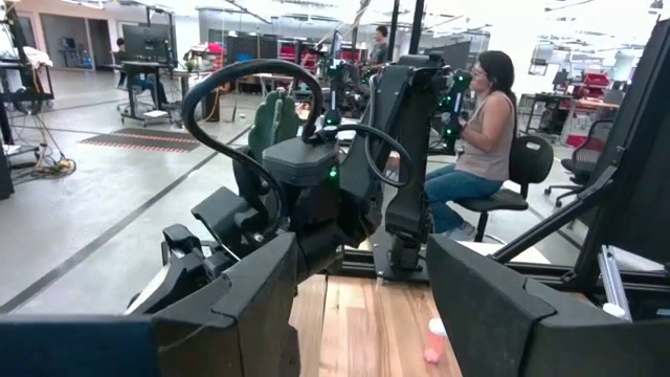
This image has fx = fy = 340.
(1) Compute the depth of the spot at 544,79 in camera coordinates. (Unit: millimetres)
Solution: 4932
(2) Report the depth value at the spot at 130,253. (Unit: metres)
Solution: 2.131
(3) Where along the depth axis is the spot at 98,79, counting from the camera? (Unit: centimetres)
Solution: 544.8
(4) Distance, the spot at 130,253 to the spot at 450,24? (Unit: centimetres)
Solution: 467.9
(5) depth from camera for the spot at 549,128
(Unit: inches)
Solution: 212.9
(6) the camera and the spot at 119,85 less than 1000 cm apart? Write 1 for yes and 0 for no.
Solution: 1
